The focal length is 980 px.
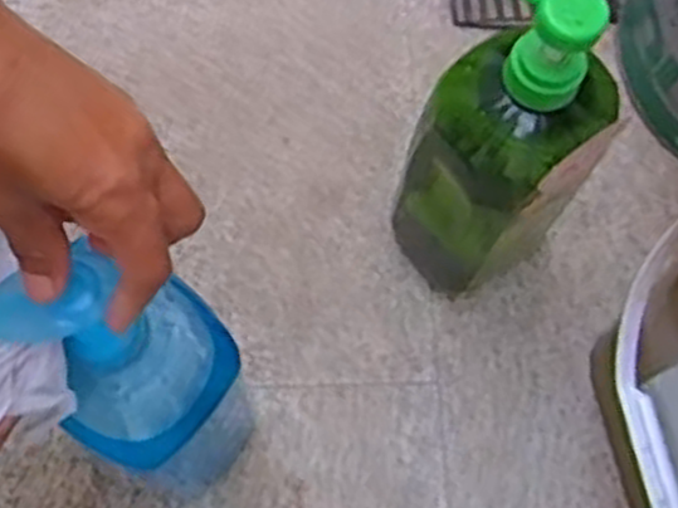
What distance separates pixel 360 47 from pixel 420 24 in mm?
49

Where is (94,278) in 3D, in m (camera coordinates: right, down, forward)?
(-0.093, 0.009, 0.368)

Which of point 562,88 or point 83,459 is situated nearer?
point 562,88

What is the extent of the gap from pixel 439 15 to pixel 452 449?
0.312m

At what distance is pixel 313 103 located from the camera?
27.69 inches

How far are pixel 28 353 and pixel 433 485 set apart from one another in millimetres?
334

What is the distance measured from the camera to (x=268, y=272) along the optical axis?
2.191 feet

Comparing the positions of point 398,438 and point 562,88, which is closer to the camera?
point 562,88

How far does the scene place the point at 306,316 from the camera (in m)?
0.660

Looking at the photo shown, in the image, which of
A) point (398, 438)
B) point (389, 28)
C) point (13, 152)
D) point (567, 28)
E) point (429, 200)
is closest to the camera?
point (13, 152)

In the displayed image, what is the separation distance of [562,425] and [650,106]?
0.747ft

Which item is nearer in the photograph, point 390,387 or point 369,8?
point 390,387

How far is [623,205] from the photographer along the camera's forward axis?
0.693 m

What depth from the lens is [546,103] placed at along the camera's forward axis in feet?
1.519

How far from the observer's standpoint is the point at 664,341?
543 millimetres

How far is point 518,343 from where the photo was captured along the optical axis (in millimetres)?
659

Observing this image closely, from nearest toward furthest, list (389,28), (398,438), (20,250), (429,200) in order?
1. (20,250)
2. (429,200)
3. (398,438)
4. (389,28)

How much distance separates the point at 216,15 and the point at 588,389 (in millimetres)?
371

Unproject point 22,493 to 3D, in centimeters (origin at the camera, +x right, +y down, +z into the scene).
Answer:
(-20.0, 15.0, 61.7)

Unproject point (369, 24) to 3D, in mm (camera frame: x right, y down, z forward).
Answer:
(22, -171, 724)

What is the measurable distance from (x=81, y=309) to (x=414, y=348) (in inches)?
12.75

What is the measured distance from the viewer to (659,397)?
0.542 m

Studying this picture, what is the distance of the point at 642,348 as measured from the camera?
0.550 meters
